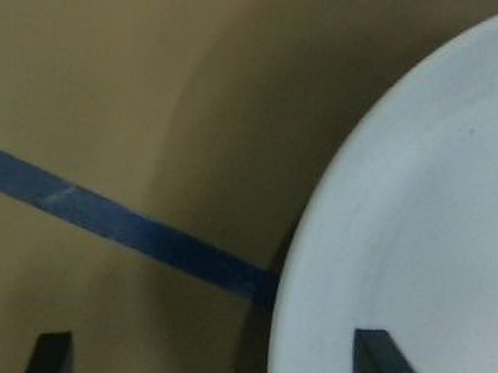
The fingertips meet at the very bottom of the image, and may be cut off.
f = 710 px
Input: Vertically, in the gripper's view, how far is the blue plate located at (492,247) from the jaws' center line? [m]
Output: up: 0.007 m
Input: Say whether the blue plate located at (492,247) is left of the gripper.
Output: no
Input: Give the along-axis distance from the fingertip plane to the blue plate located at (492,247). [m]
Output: approximately 0.064 m
